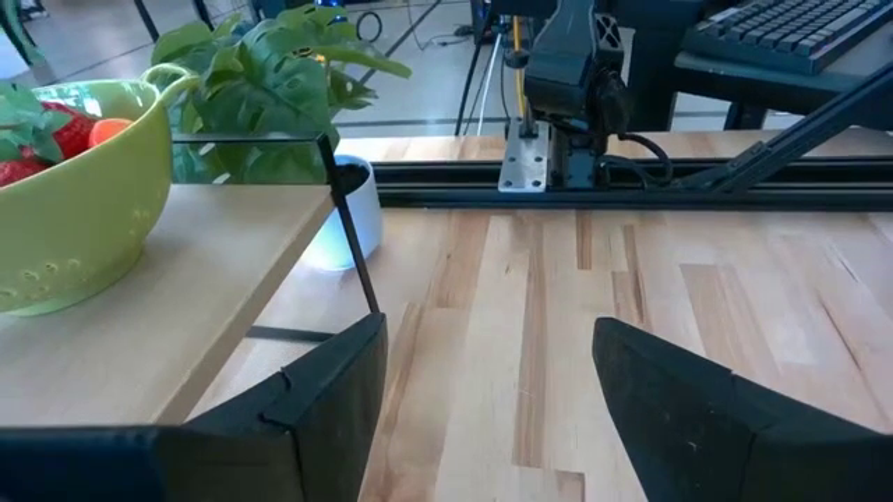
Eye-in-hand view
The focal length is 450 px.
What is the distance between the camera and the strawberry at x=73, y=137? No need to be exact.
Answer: Its depth is about 203 mm.
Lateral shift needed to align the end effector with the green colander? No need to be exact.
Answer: About 150 mm to the left.
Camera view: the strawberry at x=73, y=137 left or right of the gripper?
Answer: Left.
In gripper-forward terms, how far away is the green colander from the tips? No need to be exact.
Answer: Estimated 67 mm.
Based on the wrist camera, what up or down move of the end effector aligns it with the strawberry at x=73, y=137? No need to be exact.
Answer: Go 36 mm up.
